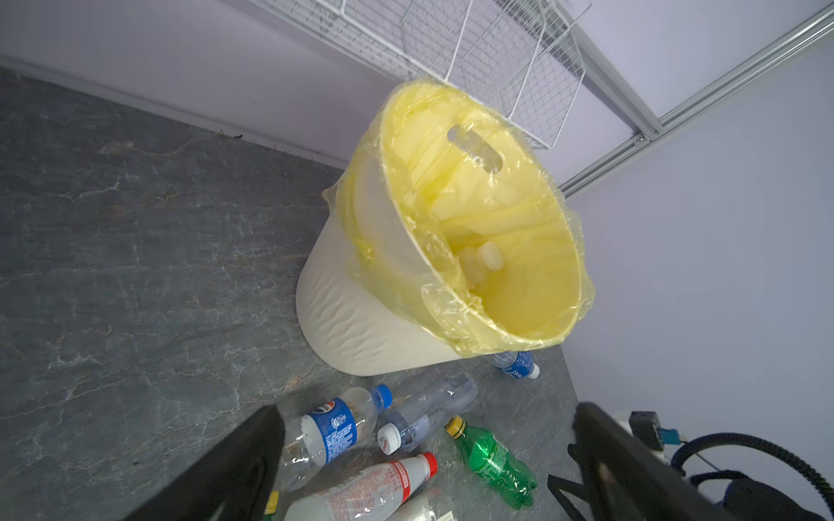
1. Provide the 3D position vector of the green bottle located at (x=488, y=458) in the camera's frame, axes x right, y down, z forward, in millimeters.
(102, 292, 454)
